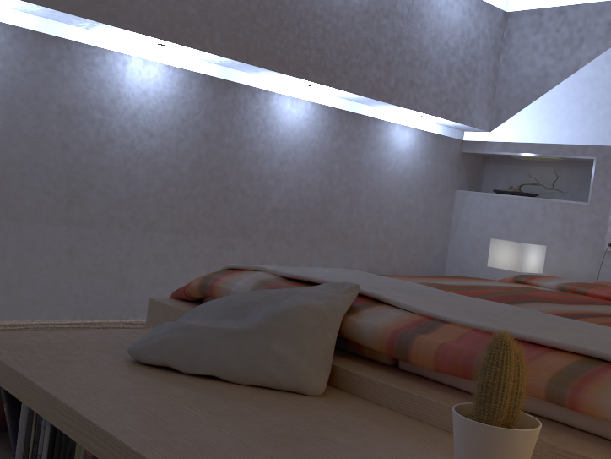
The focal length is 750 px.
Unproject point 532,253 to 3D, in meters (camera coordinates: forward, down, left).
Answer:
(4.34, 0.14, -1.33)

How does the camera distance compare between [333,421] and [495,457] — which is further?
[333,421]

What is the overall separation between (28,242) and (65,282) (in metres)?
0.26

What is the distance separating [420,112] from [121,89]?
1922 mm

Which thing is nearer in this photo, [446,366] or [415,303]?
[446,366]

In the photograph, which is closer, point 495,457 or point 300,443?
point 495,457

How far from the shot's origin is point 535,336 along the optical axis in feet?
5.43

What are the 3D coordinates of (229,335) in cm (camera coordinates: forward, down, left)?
(177, 25, 18)

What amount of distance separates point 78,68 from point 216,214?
1026mm

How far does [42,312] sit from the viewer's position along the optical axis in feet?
11.2

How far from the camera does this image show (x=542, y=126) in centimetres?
483

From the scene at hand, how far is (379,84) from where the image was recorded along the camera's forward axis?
14.3 feet

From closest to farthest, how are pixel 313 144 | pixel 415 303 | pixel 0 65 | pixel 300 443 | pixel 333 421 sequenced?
pixel 300 443, pixel 333 421, pixel 415 303, pixel 0 65, pixel 313 144

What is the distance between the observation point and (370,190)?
4.73 meters

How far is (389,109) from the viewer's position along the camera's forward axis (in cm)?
468

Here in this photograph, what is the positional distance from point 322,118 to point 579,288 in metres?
1.79

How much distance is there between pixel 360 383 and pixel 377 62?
115 inches

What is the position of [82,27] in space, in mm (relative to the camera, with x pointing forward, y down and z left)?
(3374, -901, 995)

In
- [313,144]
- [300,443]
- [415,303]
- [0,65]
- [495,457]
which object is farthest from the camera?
[313,144]

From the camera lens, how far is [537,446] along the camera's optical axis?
139 centimetres

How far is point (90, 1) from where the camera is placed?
3172 mm

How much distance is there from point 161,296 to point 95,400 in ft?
7.78

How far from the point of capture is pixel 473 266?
5.16 metres
